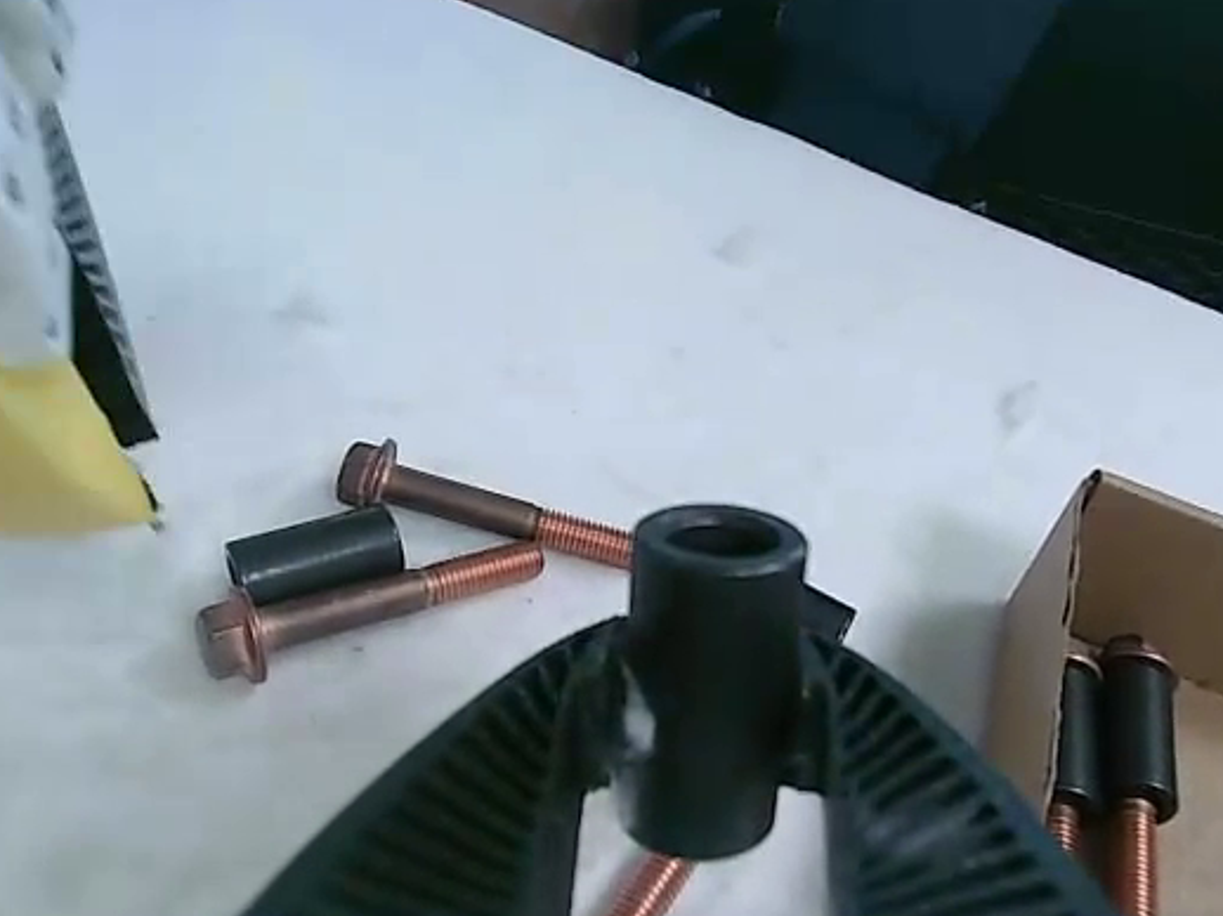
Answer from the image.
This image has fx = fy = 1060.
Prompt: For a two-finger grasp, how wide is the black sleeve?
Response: About 0.020 m

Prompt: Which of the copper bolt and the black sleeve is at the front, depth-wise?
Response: The black sleeve

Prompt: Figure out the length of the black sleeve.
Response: About 0.043 m

